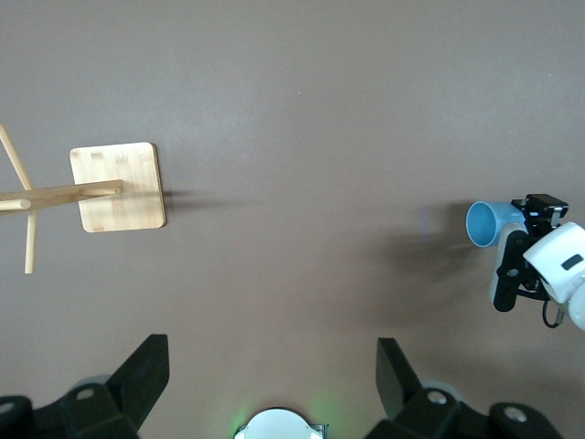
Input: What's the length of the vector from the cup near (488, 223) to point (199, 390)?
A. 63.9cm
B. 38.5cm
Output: A. 63.9cm
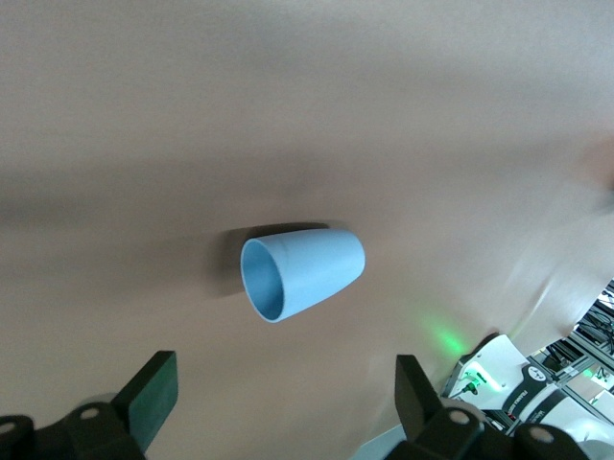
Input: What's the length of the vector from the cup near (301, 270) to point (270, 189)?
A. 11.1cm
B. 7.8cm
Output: B. 7.8cm
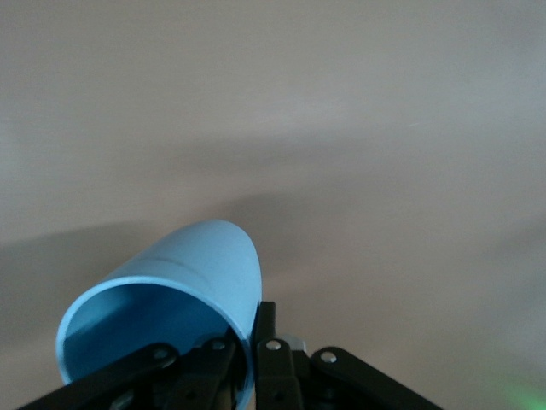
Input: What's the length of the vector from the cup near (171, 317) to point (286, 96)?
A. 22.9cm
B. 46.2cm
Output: A. 22.9cm
